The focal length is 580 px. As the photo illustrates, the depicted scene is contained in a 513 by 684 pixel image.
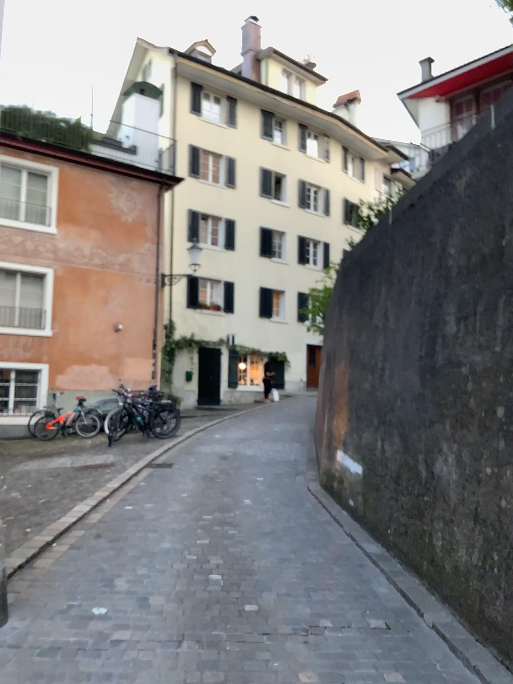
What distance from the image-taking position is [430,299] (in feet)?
13.6

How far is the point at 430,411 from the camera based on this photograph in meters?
3.94

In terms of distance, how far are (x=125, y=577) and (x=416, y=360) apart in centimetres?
251

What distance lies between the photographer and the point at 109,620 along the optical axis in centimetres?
308

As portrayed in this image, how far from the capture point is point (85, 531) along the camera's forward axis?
15.4ft

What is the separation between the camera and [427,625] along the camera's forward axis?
3176 mm

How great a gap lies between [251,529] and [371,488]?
1.07 meters

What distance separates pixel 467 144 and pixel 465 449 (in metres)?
1.97

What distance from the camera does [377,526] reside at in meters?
4.62

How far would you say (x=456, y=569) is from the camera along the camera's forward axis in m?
3.25

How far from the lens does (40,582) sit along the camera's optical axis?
3.58 meters

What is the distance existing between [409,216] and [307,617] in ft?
10.4

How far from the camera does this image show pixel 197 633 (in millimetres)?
2977

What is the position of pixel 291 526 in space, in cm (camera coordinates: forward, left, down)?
(495, -31, 165)

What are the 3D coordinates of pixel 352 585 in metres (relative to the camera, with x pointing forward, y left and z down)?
(3.73, -0.63, 1.62)

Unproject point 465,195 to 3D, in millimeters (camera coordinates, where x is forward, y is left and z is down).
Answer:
(3744, -1364, -908)
